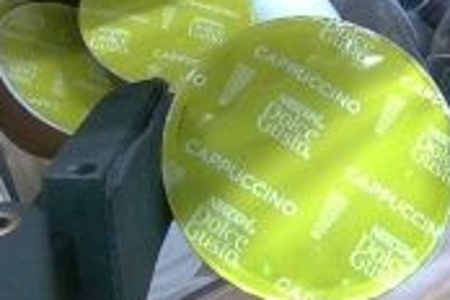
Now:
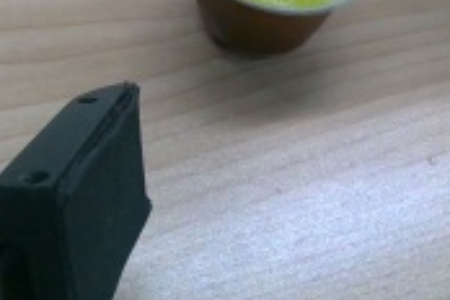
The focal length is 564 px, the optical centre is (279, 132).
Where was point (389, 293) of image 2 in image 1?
out of view
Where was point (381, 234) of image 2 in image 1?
out of view
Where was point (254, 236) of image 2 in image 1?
out of view
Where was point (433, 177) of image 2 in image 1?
out of view
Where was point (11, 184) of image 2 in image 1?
on the gripper
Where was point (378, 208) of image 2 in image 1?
out of view
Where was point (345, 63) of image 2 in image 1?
out of view
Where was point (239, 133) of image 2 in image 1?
out of view
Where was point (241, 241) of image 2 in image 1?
out of view
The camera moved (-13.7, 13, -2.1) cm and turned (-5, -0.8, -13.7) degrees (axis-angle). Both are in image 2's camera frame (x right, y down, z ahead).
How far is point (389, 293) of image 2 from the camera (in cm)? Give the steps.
Same point in image 1: out of view, so can't triangulate
Depth ≈ 14.2 cm
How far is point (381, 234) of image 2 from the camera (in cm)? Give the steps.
Same point in image 1: out of view, so can't triangulate
Depth ≈ 15.1 cm
